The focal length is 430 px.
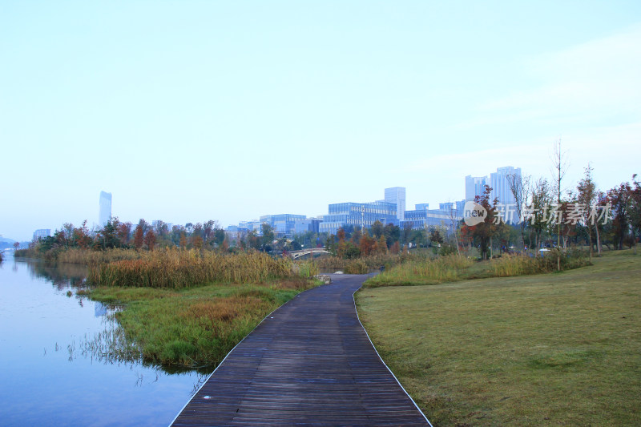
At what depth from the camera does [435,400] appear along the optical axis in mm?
4836

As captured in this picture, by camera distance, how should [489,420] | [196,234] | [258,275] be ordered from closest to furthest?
1. [489,420]
2. [258,275]
3. [196,234]

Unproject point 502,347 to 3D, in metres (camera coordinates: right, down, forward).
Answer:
(2.68, 1.96, 6.27)

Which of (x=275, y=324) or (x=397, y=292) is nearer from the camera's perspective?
(x=275, y=324)

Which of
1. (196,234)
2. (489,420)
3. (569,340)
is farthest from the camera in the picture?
(196,234)

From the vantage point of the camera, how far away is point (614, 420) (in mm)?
3660

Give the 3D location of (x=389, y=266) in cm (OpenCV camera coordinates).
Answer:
(371, 286, 2312)

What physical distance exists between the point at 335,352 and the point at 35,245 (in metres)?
63.4

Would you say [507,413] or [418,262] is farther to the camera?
[418,262]

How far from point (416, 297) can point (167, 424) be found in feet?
28.5

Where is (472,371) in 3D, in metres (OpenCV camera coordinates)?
(1.96, 2.04, 5.53)

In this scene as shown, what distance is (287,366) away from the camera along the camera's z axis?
5.88 metres

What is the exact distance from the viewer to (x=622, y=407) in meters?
3.88

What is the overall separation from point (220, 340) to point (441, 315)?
472cm

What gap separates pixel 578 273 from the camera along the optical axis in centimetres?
1479

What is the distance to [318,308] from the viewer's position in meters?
11.3

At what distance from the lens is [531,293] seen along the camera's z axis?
10828 millimetres

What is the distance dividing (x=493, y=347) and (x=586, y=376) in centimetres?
168

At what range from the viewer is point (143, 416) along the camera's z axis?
580cm

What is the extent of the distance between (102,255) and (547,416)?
3409 centimetres

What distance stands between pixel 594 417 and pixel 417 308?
702cm

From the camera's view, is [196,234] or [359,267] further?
[196,234]

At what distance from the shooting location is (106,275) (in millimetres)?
18203
